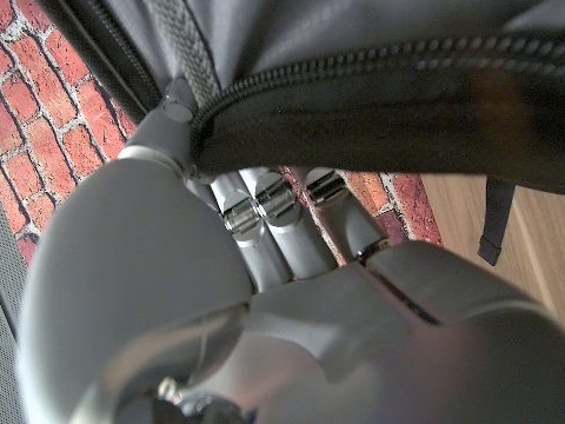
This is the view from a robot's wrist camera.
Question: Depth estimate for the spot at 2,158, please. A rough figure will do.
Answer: 48 cm.

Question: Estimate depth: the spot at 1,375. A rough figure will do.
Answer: 87 cm.

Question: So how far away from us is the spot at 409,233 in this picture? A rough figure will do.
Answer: 53 cm.

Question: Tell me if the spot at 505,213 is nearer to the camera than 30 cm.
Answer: No.

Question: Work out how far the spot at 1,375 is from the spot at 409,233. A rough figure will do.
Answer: 150 cm.

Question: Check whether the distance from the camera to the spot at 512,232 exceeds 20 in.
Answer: No.

